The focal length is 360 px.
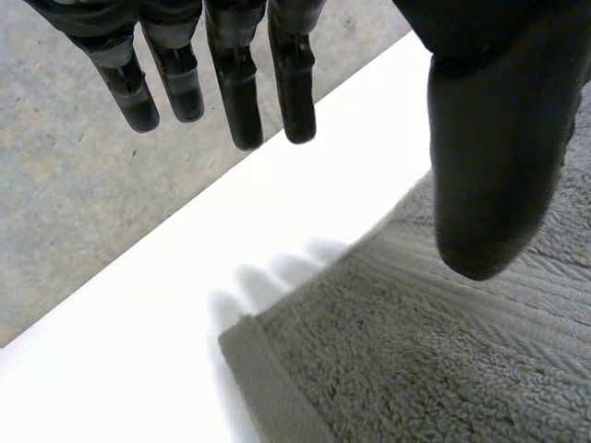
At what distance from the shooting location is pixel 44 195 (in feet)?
1.497

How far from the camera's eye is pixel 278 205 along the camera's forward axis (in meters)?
0.384

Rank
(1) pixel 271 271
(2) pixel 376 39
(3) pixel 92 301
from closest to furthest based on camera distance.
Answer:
(1) pixel 271 271 → (3) pixel 92 301 → (2) pixel 376 39

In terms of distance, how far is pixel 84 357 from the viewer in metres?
0.333

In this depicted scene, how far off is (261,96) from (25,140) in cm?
32.3

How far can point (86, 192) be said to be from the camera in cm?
47.8

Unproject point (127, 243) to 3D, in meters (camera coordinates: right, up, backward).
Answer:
(-0.239, -0.026, -0.511)

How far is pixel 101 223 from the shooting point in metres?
0.492

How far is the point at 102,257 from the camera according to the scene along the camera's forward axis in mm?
499

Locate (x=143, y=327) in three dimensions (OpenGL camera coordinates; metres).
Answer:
(-0.138, -0.093, -0.326)

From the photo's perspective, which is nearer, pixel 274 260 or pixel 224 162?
pixel 274 260

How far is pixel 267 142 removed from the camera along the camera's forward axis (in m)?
0.575

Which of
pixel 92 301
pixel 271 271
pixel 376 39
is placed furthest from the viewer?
pixel 376 39

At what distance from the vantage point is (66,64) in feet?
1.457

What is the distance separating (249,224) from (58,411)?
8.87 inches

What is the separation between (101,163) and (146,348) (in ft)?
0.960

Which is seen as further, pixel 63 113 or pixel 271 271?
pixel 63 113

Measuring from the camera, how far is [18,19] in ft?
1.365

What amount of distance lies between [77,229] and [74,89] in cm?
18.0

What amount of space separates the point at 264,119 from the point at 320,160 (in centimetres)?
20.3

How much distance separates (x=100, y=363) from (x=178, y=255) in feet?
0.446

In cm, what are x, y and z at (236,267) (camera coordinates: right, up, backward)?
(-5.4, -3.9, -32.9)

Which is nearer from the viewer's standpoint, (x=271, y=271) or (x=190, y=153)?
(x=271, y=271)
